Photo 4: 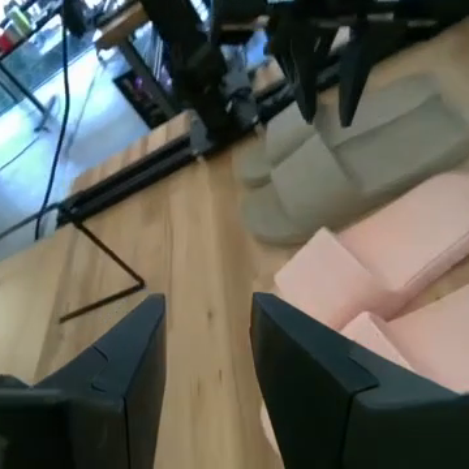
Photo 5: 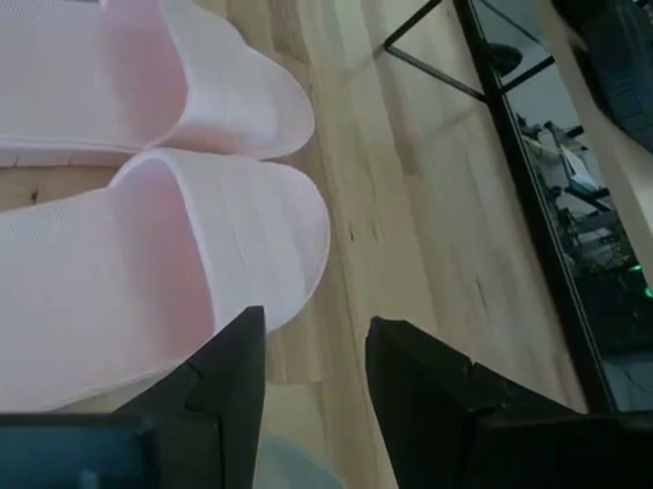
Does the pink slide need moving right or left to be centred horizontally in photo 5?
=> right
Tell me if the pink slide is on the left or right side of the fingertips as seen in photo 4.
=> right
